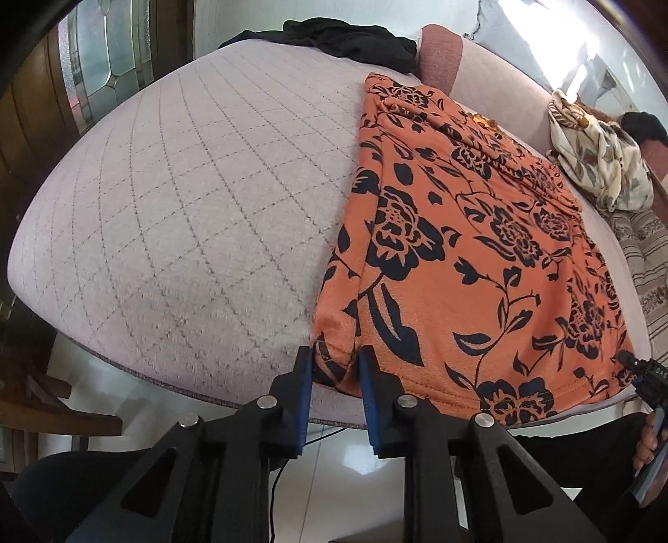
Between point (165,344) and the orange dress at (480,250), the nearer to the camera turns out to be point (165,344).
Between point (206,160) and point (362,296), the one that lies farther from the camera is point (206,160).
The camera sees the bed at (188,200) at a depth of 14.9 centimetres.
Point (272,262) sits 14.1 centimetres from the camera.
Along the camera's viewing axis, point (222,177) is 16.3 centimetres out.
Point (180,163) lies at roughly 16.4 centimetres from the camera.
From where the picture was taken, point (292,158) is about 18.6 centimetres away.
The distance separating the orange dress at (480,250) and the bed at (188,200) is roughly 21.3 centimetres.
